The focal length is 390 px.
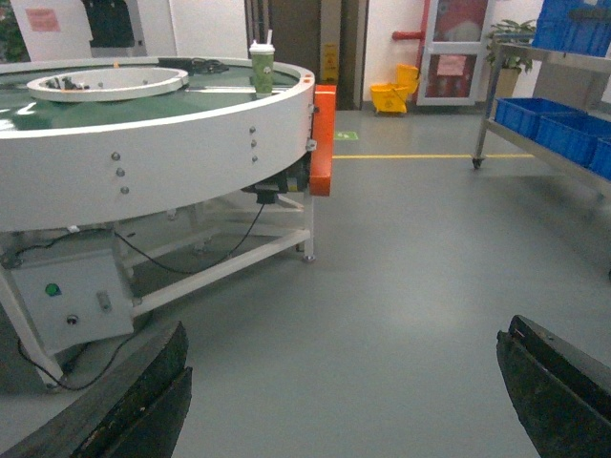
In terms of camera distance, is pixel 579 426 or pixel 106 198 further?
pixel 106 198

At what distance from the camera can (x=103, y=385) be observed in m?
0.074

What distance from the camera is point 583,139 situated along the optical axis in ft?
6.448

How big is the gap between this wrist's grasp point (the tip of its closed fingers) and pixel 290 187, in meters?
1.472

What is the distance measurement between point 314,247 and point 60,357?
117.5cm

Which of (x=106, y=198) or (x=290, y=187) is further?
(x=290, y=187)

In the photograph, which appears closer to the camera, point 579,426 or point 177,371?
point 579,426

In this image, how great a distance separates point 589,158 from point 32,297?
2.436m

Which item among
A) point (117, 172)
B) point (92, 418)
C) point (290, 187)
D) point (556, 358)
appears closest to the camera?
point (92, 418)

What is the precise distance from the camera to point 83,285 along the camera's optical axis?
112.6 cm

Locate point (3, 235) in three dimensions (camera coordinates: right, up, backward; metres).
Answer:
(-0.866, 0.012, -1.069)

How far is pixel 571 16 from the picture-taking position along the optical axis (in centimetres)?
213.1

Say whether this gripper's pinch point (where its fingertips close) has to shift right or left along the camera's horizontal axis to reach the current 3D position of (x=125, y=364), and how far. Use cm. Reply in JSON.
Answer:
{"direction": "left", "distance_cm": 4.8}

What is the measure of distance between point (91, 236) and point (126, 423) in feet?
4.159

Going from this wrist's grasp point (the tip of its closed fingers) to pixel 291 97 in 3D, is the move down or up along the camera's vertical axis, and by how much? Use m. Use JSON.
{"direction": "up", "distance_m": 0.489}

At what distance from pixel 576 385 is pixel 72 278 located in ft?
4.165

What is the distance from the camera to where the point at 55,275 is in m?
1.080

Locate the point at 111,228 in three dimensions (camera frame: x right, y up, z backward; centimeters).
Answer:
(-64.7, 3.5, -122.4)

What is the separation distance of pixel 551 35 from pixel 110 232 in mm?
2662

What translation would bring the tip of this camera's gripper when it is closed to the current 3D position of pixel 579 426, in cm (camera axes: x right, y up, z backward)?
(4.2, -1.3, 2.6)

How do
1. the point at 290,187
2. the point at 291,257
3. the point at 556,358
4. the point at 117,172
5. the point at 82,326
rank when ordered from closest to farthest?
the point at 556,358, the point at 117,172, the point at 82,326, the point at 290,187, the point at 291,257

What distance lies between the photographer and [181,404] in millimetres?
105

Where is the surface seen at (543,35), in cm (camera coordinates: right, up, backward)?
(143.3, 128.4, -241.8)

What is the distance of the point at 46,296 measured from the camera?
1093 mm

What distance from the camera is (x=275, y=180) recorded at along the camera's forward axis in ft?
5.058

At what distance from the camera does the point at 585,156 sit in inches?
77.73

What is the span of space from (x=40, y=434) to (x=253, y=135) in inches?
45.08
